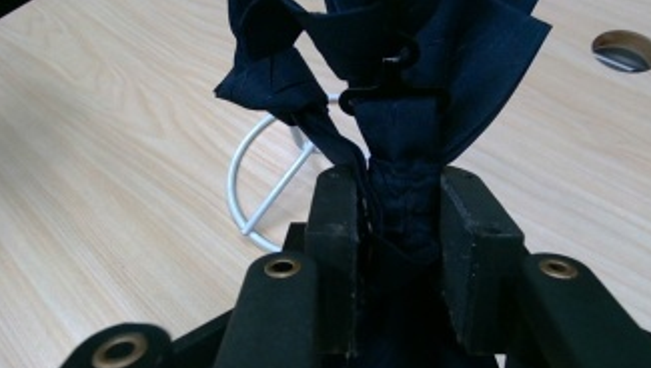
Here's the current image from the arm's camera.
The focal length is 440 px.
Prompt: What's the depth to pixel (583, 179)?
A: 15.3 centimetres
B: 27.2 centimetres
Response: B

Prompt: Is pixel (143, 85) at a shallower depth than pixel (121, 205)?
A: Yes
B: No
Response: B

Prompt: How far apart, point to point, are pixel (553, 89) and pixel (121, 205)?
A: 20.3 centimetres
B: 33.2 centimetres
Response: B

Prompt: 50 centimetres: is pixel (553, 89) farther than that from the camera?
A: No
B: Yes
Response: A

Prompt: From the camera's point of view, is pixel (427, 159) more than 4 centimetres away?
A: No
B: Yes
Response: B

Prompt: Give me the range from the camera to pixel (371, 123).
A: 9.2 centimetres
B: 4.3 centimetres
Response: A

